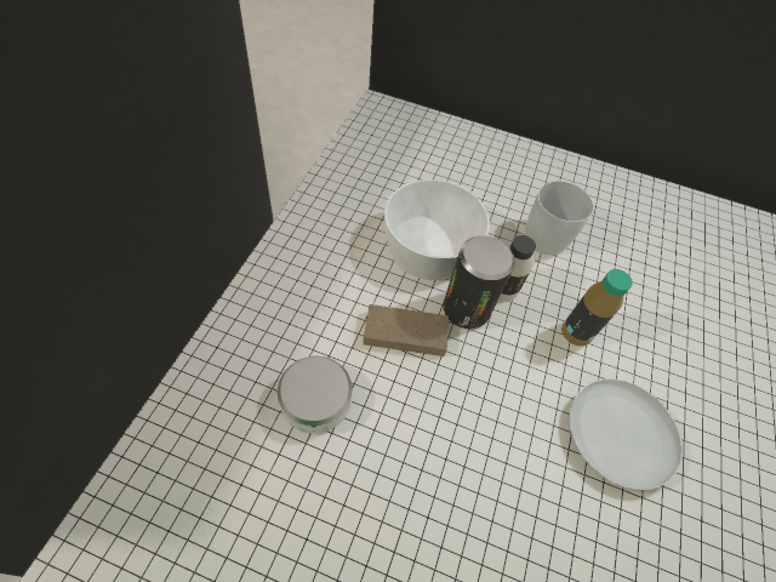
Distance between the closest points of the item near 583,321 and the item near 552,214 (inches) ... 4.1 inches
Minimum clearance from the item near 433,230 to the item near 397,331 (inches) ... 2.4 inches
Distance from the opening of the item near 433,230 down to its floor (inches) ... 2.5 inches
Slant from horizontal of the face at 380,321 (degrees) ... 0 degrees
